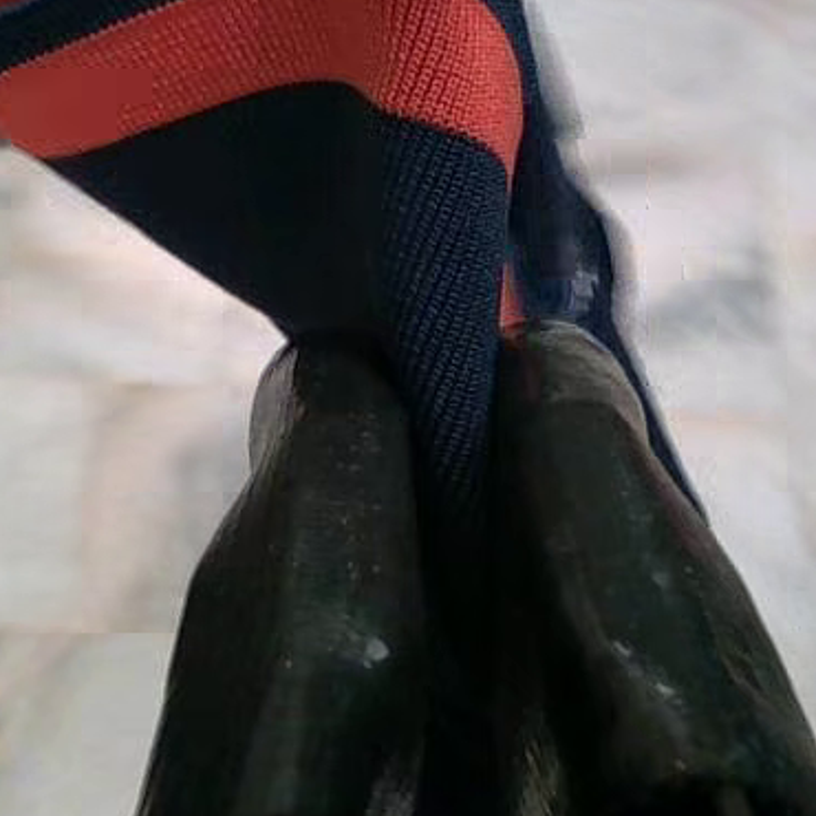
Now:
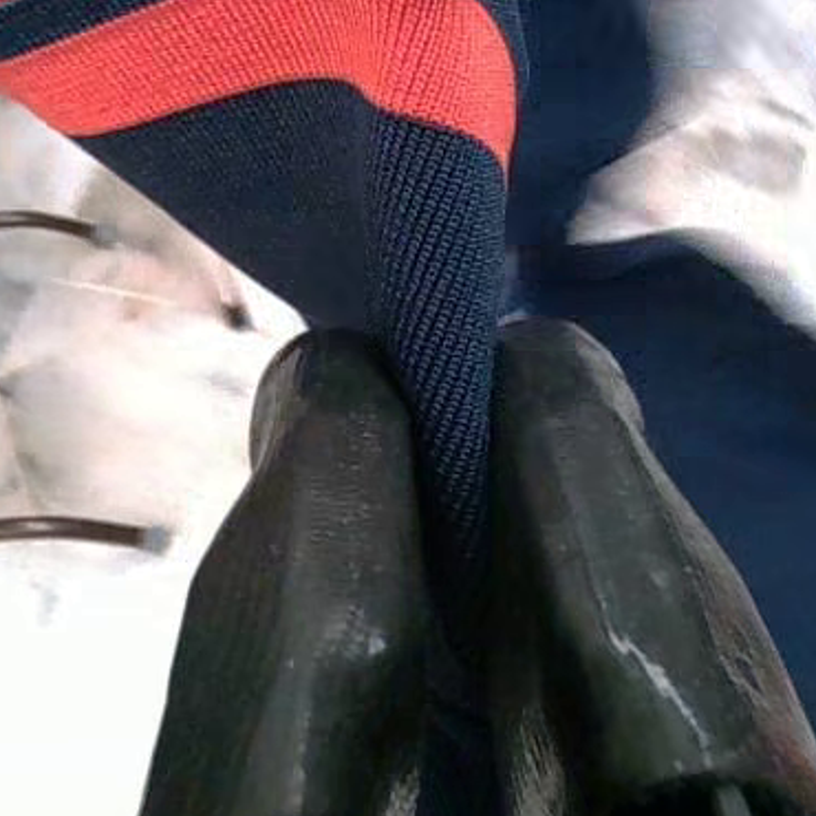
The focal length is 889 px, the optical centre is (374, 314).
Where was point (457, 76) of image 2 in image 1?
moved
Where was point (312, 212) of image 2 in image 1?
on the gripper
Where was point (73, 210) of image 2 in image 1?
out of view
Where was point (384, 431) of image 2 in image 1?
on the gripper
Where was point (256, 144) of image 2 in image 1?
on the gripper
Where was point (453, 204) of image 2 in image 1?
moved
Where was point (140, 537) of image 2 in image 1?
out of view
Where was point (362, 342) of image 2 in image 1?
on the gripper
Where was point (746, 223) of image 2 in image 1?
hidden
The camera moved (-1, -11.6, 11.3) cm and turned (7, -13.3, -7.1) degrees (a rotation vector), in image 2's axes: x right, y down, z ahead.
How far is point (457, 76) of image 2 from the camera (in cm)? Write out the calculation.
In image 1: it moved, so can't triangulate
Estimated depth ~ 7.5 cm
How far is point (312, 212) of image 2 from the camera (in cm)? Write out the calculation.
In image 1: it moves with the camera, so can't triangulate
Estimated depth ~ 9.4 cm
